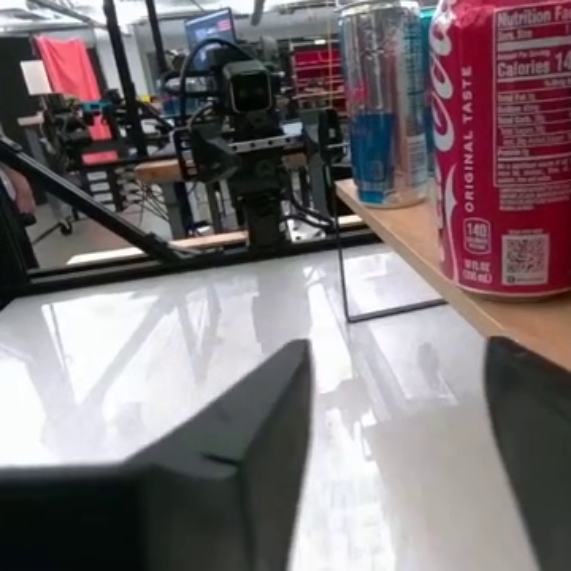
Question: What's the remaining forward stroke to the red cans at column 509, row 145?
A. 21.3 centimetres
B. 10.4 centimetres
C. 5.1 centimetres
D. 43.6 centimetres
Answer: B. 10.4 centimetres

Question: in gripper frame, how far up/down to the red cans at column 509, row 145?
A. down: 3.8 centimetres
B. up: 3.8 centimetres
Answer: B. up: 3.8 centimetres

